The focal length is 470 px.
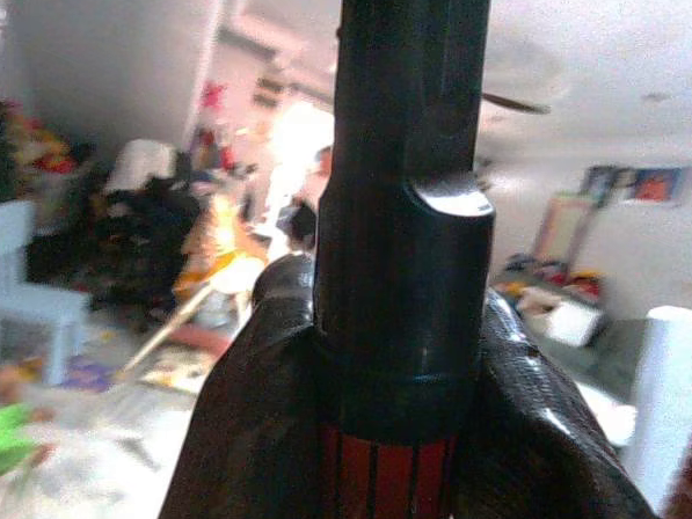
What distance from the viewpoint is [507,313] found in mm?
74

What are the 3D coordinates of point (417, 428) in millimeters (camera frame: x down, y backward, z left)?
(22, -62, -9)

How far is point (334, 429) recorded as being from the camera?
64 mm

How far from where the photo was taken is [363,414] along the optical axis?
0.202 ft

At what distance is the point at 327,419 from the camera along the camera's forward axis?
6.5cm

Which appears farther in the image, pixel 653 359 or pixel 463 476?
pixel 653 359

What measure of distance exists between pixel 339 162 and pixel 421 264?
0.017 metres

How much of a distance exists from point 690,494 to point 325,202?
870 mm

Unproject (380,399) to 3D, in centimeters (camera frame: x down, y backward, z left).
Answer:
(1.8, -6.1, -0.4)

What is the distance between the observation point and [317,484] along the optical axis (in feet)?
0.201

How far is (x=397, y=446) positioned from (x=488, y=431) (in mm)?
12

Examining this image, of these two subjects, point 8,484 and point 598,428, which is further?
point 8,484

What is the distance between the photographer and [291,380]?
6.2 cm

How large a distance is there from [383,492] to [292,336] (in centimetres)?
2.5

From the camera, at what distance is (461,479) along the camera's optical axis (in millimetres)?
65

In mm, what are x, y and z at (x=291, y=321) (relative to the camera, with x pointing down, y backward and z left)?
(9, -70, 8)

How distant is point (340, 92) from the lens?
62mm

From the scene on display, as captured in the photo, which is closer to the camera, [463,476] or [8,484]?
[463,476]

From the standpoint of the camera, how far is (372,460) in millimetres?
63
